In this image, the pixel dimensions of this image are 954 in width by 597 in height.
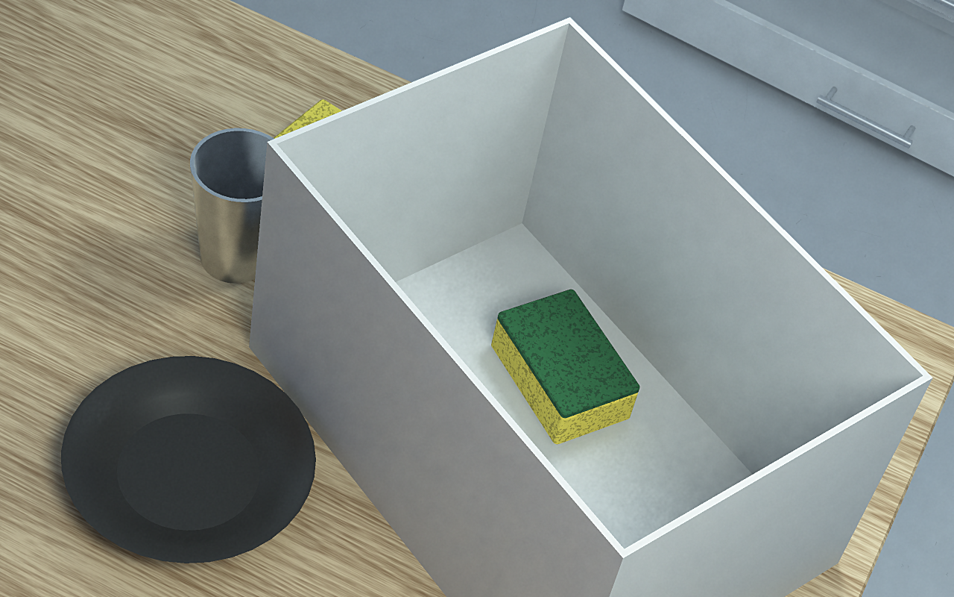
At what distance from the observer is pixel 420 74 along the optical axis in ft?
8.553

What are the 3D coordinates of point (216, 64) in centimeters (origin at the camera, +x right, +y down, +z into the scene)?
(-21.8, -19.6, 169.8)

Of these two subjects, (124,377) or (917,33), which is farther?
(917,33)

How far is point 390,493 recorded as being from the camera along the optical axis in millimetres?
1406

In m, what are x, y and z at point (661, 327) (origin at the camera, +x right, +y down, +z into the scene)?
(0.139, 0.022, 1.521)

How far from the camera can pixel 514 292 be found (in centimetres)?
157.9

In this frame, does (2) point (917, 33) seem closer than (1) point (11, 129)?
No

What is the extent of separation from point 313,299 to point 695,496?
0.321 metres

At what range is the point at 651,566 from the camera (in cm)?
121.3

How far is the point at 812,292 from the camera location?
1.354 metres

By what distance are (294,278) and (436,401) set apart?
16.6cm

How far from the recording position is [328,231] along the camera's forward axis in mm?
1323

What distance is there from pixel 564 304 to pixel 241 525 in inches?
11.93

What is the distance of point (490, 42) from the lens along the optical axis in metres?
2.664

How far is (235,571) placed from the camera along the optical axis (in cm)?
138.6

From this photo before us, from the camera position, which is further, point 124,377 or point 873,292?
point 873,292

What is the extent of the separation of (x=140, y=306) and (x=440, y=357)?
0.348 metres

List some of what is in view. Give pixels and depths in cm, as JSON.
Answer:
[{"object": "cup", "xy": [224, 217], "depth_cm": 148.0}]
